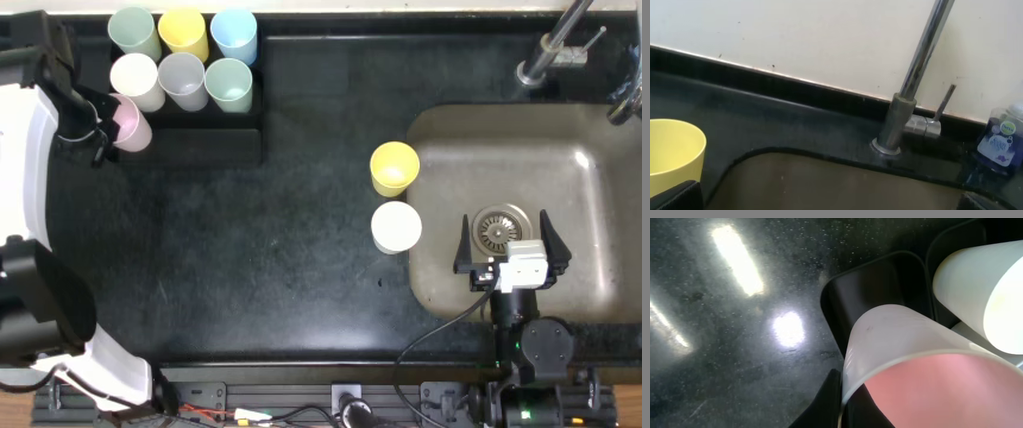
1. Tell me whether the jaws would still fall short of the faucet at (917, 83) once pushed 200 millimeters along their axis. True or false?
True
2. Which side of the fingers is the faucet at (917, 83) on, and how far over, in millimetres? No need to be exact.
115 millimeters to the right
